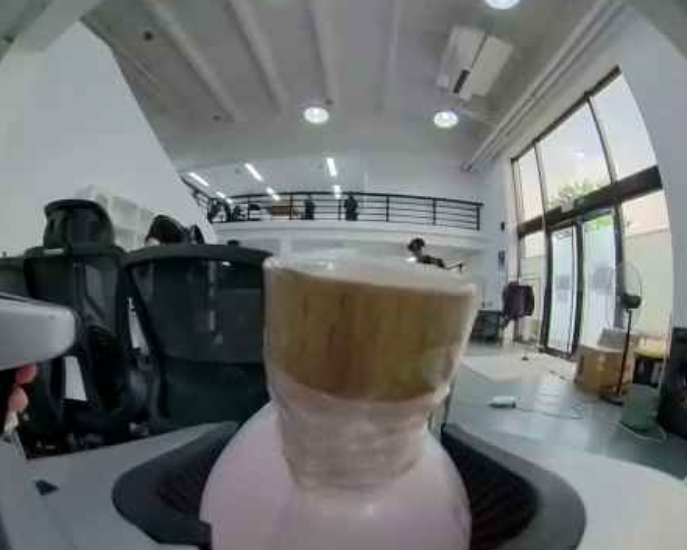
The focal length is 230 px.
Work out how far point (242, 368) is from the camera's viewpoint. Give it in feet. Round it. About 2 feet.
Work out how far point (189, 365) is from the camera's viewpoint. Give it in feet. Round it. About 2 feet.
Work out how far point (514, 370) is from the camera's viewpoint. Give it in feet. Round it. About 8 feet.
